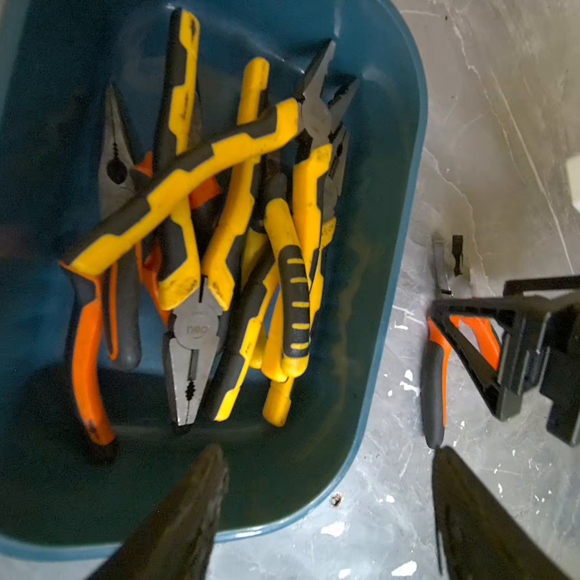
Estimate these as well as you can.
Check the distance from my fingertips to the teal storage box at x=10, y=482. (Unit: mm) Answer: Around 126 mm to the teal storage box at x=10, y=482.
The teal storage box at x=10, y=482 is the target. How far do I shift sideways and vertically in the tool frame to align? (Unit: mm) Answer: The alignment correction needed for the teal storage box at x=10, y=482 in gripper coordinates is 120 mm to the left and 32 mm down.
